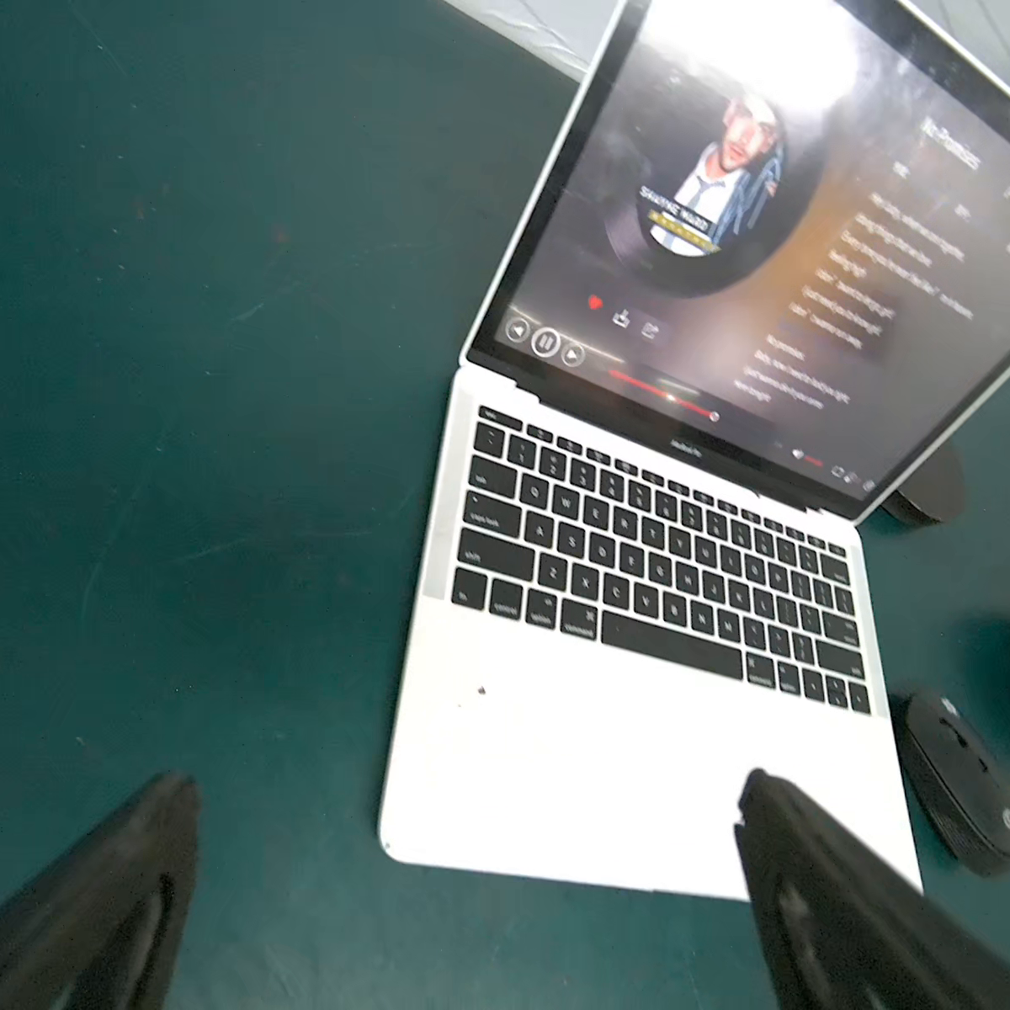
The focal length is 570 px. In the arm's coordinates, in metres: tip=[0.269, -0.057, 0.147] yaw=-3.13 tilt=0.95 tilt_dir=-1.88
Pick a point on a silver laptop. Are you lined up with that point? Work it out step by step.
Silver laptop: pixel (813, 233)
Spot straight below the gripper: (324, 782)
Error right in the image: about 0.175 m
Error up in the image: about 0.208 m
Image right, in the arm's axes = (cos(yaw), sin(yaw)) = (cos(-3.13), sin(-3.13)) = (-1.000, -0.012)
Image up, in the arm's axes = (-sin(yaw), cos(yaw)) = (0.012, -1.000)
Move = error right * image right + error up * image up = 0.175 * (-1.000, -0.012) + 0.208 * (0.012, -1.000) = (-0.173, -0.210) m
New position = tip + move = (0.269, -0.057) + (-0.173, -0.210) = (0.096, -0.267) m
Length of the move = sqrt((-0.173)^2 + (-0.210)^2) = 0.272 m
Lined up (within 0.02 m)? 0.272 >= 0.02, so no
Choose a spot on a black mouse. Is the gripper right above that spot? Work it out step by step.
Black mouse: pixel (976, 808)
Spot straight below the gripper: (324, 782)
Error right in the image: about 0.365 m
Error up in the image: about -0.020 m
Image right, in the arm's axes = (cos(yaw), sin(yaw)) = (cos(-3.13), sin(-3.13)) = (-1.000, -0.012)
Image up, in the arm's axes = (-sin(yaw), cos(yaw)) = (0.012, -1.000)
Move = error right * image right + error up * image up = 0.365 * (-1.000, -0.012) + (-0.020) * (0.012, -1.000) = (-0.365, 0.016) m
New position = tip + move = (0.269, -0.057) + (-0.365, 0.016) = (-0.096, -0.041) m
Length of the move = sqrt((-0.365)^2 + 0.016^2) = 0.365 m
Lined up (within 0.02 m)? 0.365 >= 0.02, so no
